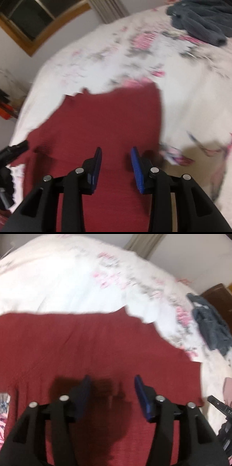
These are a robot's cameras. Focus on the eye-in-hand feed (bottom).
How far off is the red garment at pixel column 76, row 348 from whoever took this picture?
I'd say 19.3 cm.
How far off is the spot at column 131, row 294 from whoever took this picture?
I'd say 38.2 cm.
How far off is the spot at column 79, row 380 from whoever took this picture?
I'd say 16.8 cm.
How far off is the bed at pixel column 40, row 284 from whoever took this picture?
I'd say 22.7 cm.
